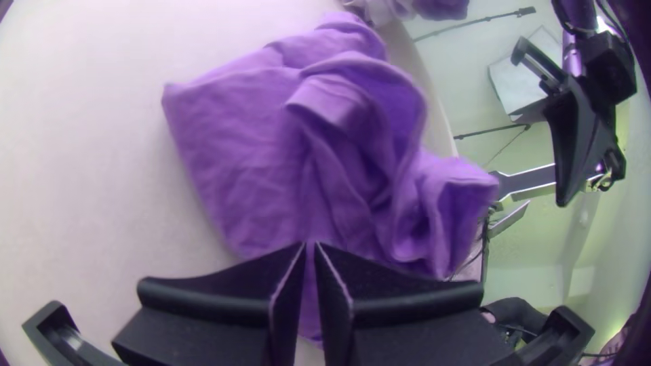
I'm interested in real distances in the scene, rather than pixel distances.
Input: distance between the point at x=405, y=38 and the point at x=356, y=228? No need to be exact.
Output: It comes to 50 cm.
Input: Which one is farther, camera-wise: the point at x=364, y=240 or the point at x=453, y=348?
Output: The point at x=364, y=240 is further away.
Input: Depth estimate for the point at x=138, y=174, please. No need to be exact.
Output: Somewhere near 9 cm.
Input: Depth reading at the point at x=218, y=227? No need to be exact.
Output: Close to 11 cm.
